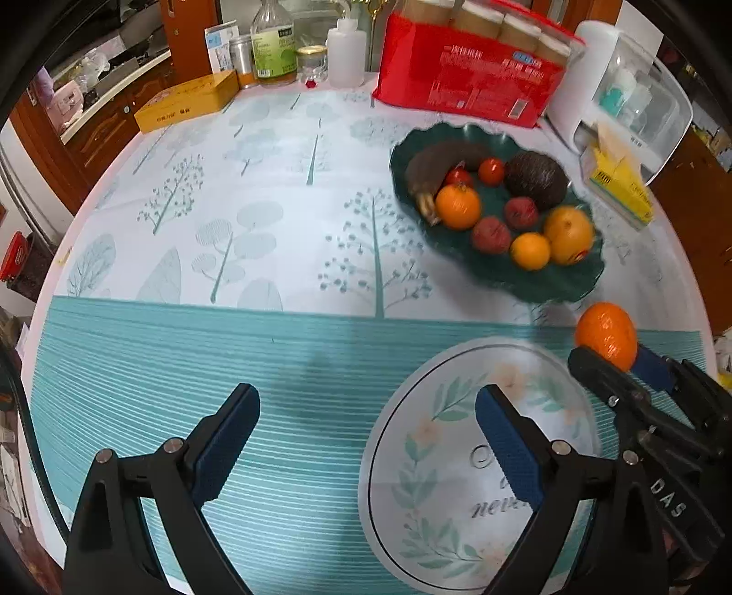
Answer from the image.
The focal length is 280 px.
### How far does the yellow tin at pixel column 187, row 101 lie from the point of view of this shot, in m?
0.287 m or so.

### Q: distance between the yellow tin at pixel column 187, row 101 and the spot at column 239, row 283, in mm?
About 376 mm, straight-line.

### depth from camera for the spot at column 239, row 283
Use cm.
That's 19.9 cm.

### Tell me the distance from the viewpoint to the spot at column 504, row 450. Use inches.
It's 3.2 in away.

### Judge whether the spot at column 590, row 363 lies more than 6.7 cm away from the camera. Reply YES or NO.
YES

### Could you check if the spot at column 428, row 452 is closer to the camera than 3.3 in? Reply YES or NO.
NO

